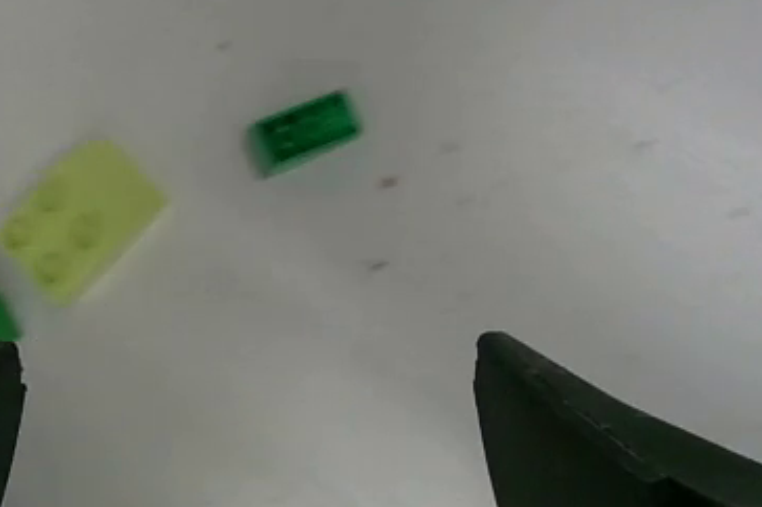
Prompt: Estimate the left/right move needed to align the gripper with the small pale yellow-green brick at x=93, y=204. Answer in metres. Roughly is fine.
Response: Centering the tool tip on the small pale yellow-green brick at x=93, y=204 calls for a sideways translation of 0.05 metres left.

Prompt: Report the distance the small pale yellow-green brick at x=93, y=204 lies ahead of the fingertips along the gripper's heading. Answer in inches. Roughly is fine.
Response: To be level with the small pale yellow-green brick at x=93, y=204, the gripper must still advance 4 inches.

